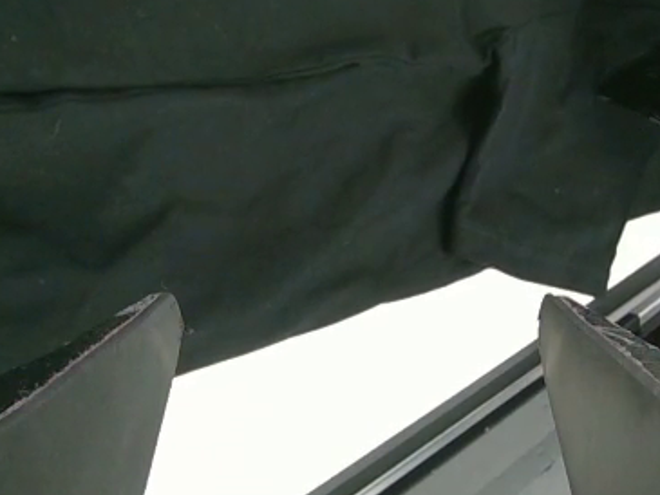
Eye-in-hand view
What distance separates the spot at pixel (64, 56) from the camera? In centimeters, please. I'd estimate 24 centimeters.
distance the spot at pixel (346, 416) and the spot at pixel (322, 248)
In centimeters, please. 10 centimeters or so.
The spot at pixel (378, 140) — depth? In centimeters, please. 33 centimeters or so.
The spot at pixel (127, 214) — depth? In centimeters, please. 26 centimeters, roughly.
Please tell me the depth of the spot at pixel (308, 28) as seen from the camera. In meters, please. 0.30 meters.
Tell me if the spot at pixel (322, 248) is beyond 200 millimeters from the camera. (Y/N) Y
